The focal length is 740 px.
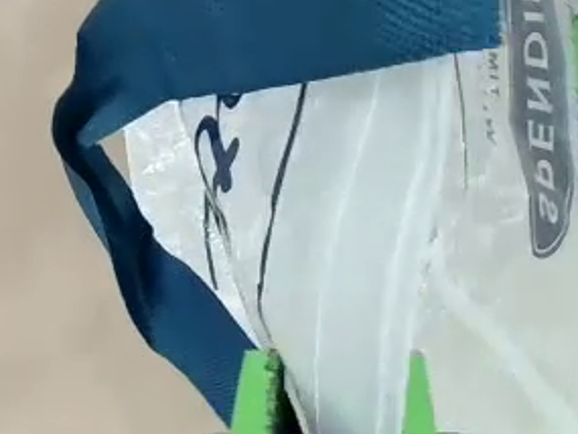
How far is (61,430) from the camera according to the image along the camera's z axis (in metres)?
0.381

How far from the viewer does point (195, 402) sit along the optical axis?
399 millimetres

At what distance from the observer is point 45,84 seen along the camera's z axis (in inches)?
13.26

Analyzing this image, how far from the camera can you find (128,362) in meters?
0.382
